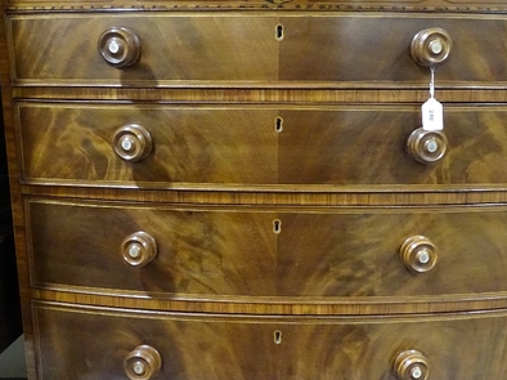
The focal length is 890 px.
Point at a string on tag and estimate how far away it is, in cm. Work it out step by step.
Pixel: (433, 108)
Edges: (431, 66), (433, 129)
Span in the image = sqrt((433 - 431)^2 + (129 - 66)^2) = 63 px
Actual span: about 10.3 cm
Distance from the camera = focal length * actual span / span in the image = 890 * 10.3 / 63 = 145.5 cm
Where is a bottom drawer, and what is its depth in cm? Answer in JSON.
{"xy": [281, 361], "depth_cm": 156.0}
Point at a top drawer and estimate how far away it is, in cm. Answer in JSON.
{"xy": [278, 50], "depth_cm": 145.7}
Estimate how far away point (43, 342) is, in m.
1.610
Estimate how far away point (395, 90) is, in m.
1.471
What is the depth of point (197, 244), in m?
1.529
